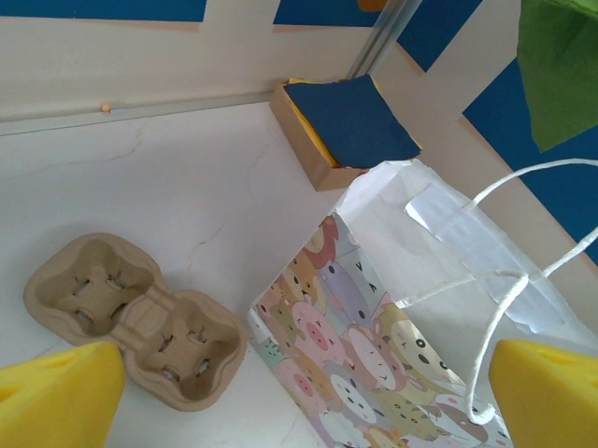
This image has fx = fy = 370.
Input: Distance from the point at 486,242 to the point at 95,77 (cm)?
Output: 53.1 centimeters
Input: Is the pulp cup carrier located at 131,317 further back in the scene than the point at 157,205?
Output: no
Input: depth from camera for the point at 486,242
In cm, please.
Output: Roughly 30.5 centimeters.
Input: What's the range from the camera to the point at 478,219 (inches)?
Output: Roughly 11.9 inches from the viewpoint.
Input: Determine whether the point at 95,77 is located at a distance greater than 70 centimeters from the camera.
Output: no
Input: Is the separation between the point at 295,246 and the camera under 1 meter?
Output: yes
